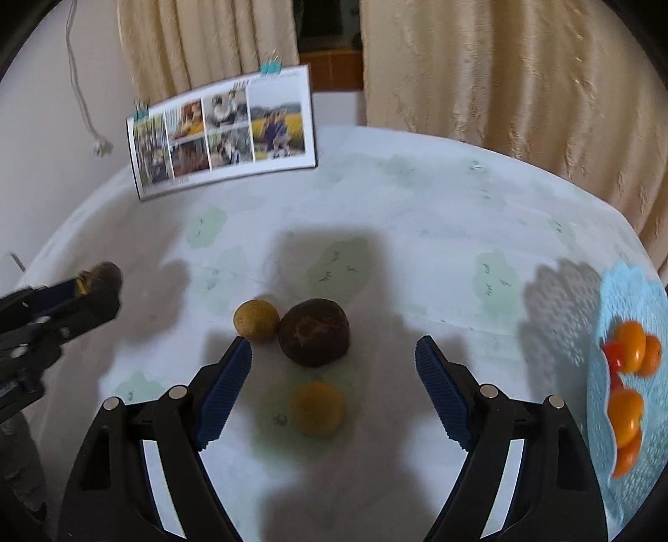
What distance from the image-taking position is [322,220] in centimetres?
23.2

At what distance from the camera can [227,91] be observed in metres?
0.252

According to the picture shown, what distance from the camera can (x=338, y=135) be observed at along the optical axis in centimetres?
35.0

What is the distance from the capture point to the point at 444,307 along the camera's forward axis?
0.160 m

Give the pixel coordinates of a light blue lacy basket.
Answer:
[643, 300]

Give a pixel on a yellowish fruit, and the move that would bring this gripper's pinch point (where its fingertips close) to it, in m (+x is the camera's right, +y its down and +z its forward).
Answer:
(318, 409), offset (-0.007, 0.027, -0.022)

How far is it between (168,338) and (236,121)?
273mm

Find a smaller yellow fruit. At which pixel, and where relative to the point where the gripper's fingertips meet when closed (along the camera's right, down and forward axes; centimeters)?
[256, 320], offset (-4.4, -1.0, 1.1)

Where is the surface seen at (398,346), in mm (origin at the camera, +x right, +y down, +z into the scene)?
(40, 43, 144)

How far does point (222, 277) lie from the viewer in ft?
0.631

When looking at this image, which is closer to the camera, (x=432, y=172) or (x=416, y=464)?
(x=416, y=464)

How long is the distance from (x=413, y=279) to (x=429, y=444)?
0.112 metres

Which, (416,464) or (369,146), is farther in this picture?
(369,146)

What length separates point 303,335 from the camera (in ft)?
0.434

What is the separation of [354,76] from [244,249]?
0.578m

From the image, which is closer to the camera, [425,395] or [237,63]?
[425,395]

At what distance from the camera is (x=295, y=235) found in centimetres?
21.9

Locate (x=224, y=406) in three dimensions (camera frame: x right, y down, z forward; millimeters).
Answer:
(-39, 48, 78)

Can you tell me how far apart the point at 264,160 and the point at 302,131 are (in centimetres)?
6.2

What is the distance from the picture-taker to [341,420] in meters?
0.108
